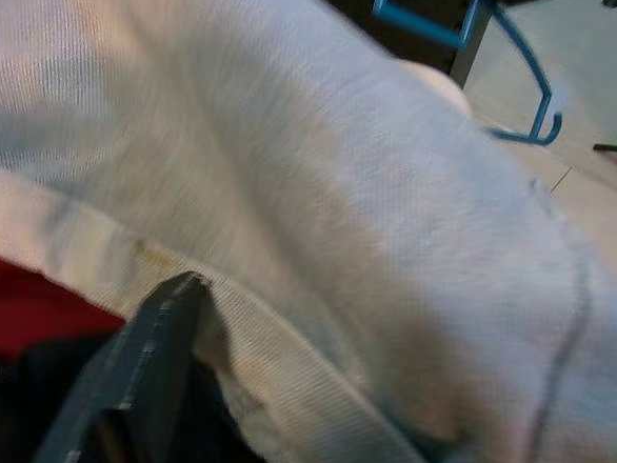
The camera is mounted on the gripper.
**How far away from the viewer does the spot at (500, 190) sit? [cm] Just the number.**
8.0

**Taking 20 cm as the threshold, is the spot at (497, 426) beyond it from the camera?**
No.

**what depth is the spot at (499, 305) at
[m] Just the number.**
0.070

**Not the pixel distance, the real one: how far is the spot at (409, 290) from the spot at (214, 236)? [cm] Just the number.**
5.0

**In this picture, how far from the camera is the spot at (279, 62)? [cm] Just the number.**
8.1

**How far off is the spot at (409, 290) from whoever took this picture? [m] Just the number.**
0.071

